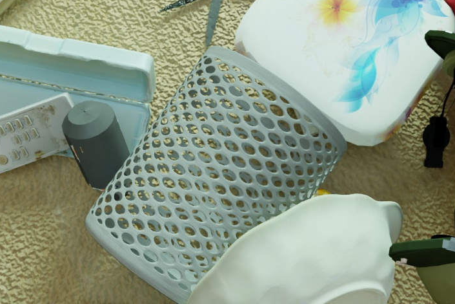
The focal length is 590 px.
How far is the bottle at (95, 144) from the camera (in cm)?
54.0
